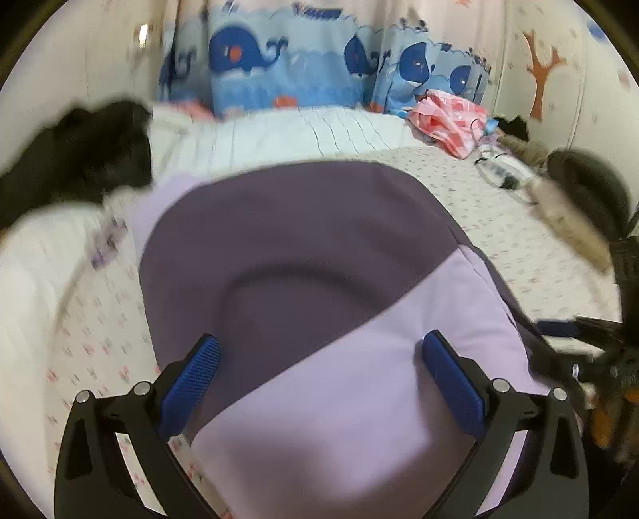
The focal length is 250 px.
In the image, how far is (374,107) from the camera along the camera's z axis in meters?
0.87

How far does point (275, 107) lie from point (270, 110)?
23 mm

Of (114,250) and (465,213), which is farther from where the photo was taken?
(465,213)

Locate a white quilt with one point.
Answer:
(279,135)

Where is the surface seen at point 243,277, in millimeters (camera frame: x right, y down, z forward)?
(-48, 6, 148)

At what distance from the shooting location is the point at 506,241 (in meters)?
0.40

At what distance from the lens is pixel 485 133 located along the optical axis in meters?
0.76

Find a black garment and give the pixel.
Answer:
(76, 156)

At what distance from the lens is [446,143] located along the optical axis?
690 mm

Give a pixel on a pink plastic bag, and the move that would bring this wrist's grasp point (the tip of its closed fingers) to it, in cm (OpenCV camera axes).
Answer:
(451, 116), offset (52.4, -63.7, 60.4)

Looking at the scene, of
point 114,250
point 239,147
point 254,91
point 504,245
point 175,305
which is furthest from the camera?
point 254,91

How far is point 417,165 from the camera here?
59.9 centimetres

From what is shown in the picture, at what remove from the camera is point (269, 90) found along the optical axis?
0.75 m

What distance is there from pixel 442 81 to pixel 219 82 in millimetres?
1024

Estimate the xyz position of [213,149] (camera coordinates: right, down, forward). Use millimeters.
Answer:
(-292, -325, 574)

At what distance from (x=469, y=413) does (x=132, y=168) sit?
69.4 cm

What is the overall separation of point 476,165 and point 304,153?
0.60 metres

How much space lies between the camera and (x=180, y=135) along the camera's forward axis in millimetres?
597

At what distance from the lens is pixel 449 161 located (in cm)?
66.1

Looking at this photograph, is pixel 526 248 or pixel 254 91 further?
pixel 254 91
